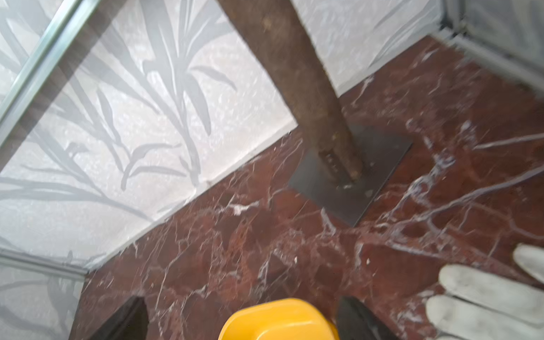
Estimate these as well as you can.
depth from camera for the spot at 23,129
Give it in centimetres.
41.0cm.
depth from camera for the spot at 112,175
Give it in centimetres.
53.9cm.
depth from camera for the spot at 444,197
Give it in centimetres.
32.1cm.
depth from camera for the spot at 321,35
Give it in centimetres.
44.1cm.
depth from camera for the spot at 420,195
Give it in centimetres.
33.5cm.
depth from camera for the spot at 421,84
Give it in centimetres.
40.5cm.
Tell me the distance between the spot at 112,175 and the spot at 321,35. Give it in centimetres.
54.2cm.
